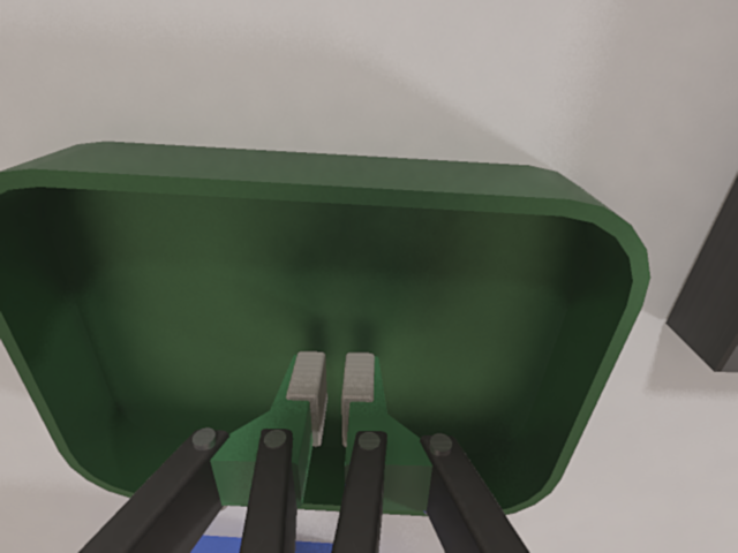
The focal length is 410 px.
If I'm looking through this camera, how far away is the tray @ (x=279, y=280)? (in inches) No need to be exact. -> approximately 4in
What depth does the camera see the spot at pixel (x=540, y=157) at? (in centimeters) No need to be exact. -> approximately 10cm
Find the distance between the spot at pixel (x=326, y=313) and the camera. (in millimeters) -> approximately 117mm
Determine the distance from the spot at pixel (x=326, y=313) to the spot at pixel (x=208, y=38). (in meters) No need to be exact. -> approximately 0.07m
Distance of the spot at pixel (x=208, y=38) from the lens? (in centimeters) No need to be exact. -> approximately 9cm
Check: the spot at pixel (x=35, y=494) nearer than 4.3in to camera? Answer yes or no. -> no
